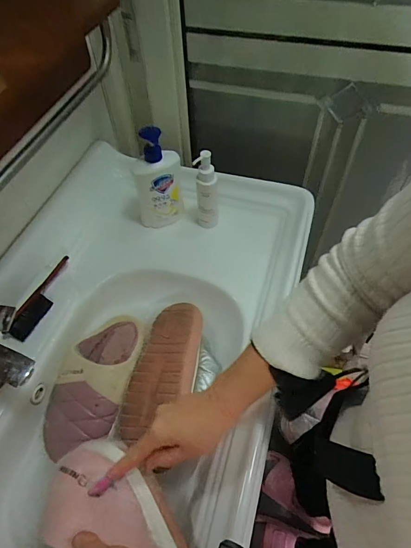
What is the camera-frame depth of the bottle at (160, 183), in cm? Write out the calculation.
Edges: (154, 125), (159, 228)
Actual size across the view ≈ 18.9 cm
Size in the image = √((159 - 154)² + (228 - 125)²) = 103 px
Focal length ≈ 360 px
Depth = focal length · actual size / size in the image = 360 · 18.9 / 103 = 66.1 cm
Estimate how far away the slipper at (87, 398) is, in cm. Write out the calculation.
Edges: (113, 319), (64, 455)
Actual size across the view ≈ 23.8 cm
Size in the image = √((113 - 64)² + (455 - 319)²) = 145 px
Depth = focal length · actual size / size in the image = 360 · 23.8 / 145 = 59.1 cm
